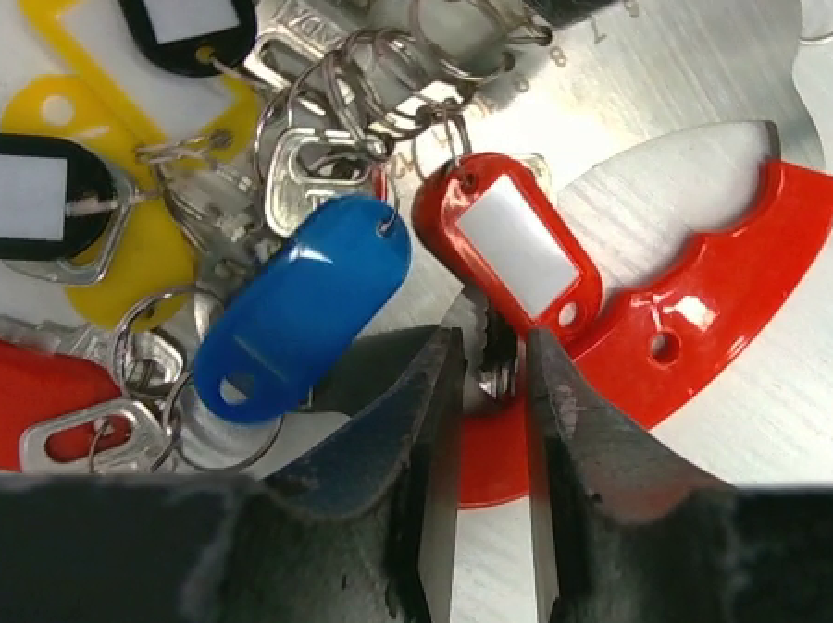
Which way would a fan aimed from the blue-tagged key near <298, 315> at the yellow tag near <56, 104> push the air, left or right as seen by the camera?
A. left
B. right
A. left
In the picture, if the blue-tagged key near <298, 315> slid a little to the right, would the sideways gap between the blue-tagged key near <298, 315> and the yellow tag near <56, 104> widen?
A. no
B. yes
B. yes
